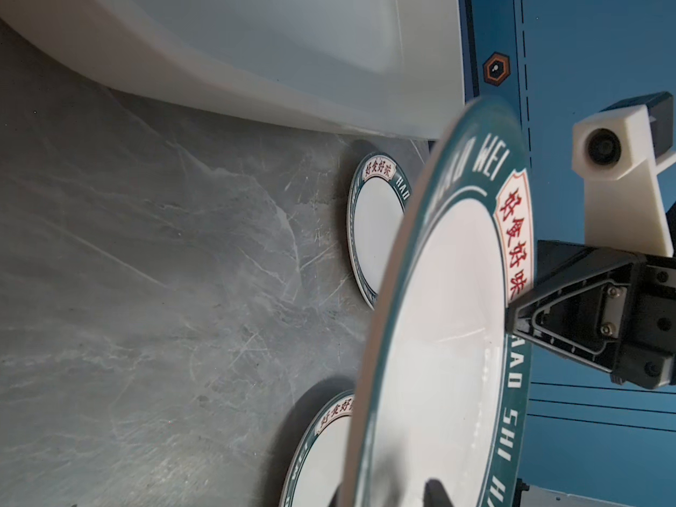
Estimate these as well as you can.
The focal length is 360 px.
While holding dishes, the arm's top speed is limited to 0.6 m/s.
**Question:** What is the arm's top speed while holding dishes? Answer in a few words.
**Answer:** 0.6 m/s

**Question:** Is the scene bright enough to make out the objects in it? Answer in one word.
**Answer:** Yes

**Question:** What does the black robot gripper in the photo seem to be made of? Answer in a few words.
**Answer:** Plastic with metal screws

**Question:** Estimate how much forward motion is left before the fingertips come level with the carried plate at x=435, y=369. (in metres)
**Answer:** 0.039

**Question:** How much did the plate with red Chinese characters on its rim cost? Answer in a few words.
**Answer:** Can't tell from the photo

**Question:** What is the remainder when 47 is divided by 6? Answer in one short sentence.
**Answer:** The remainder is 5.

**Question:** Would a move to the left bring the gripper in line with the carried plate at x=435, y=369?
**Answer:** no

